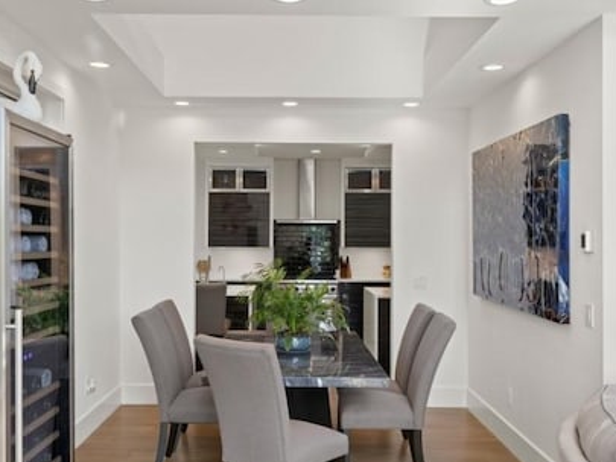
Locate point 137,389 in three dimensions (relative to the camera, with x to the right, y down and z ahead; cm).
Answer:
(-152, 142, 529)

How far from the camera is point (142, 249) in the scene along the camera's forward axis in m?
5.32

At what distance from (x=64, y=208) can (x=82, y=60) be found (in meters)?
2.22

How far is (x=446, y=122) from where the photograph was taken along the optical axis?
5447 millimetres

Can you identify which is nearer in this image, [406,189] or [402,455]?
[402,455]

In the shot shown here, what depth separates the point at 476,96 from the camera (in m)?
4.88

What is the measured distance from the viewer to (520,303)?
12.9 feet

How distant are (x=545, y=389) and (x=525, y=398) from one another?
0.34 metres

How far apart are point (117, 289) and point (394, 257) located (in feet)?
8.10

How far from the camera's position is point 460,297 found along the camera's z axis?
5408 mm

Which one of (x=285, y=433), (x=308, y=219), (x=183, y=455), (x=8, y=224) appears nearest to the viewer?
(x=8, y=224)

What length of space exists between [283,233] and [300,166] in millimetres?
951

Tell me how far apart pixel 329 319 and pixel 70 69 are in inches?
97.0

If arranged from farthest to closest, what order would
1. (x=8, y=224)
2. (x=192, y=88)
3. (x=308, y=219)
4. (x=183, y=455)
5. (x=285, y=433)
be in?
(x=308, y=219) > (x=192, y=88) > (x=183, y=455) > (x=285, y=433) > (x=8, y=224)

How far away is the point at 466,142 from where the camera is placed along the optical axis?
17.8 ft

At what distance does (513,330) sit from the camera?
4.23 metres

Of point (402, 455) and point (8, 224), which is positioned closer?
point (8, 224)

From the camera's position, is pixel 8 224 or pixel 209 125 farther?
pixel 209 125

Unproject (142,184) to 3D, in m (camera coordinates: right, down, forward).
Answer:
(-1.49, -0.41, 5.34)

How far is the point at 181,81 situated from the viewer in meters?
4.80

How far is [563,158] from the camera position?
11.1ft

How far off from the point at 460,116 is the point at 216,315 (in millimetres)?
3020

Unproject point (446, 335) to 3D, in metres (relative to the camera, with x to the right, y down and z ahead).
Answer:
(0.79, 0.60, 3.46)
